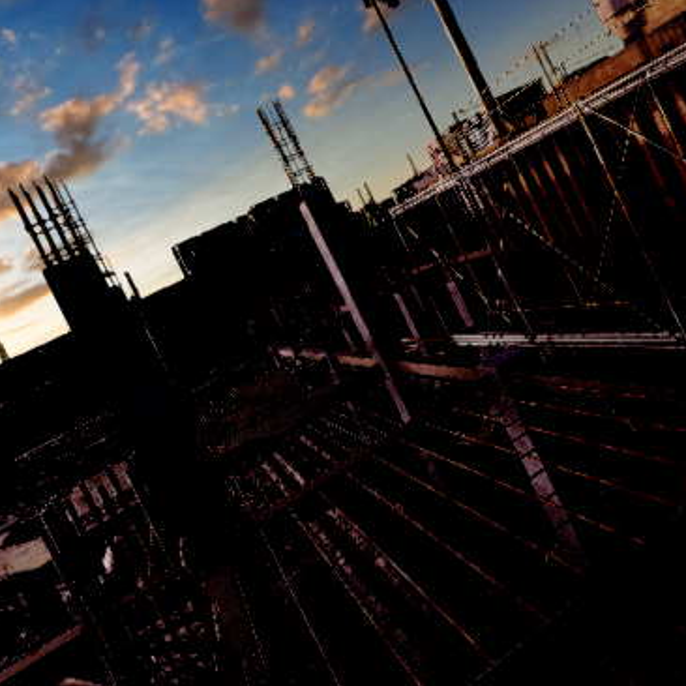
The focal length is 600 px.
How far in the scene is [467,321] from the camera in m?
20.5

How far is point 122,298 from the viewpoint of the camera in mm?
12330

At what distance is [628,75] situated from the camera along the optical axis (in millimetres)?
7674

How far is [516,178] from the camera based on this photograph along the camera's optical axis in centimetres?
1364

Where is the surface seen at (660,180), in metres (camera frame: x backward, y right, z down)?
(-10.09, 5.52, -2.89)

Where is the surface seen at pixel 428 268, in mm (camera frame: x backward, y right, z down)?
(-30820, 4446, -4108)

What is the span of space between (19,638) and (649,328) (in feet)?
59.7

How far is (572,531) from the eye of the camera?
961 cm

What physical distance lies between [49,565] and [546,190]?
12711mm

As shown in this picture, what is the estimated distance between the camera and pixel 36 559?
12084mm

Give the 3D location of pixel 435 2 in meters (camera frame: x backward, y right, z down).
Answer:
(-13.77, 2.30, -8.46)

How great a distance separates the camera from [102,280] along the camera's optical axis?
755 cm

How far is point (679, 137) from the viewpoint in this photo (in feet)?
30.2

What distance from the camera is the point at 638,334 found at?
1020 cm
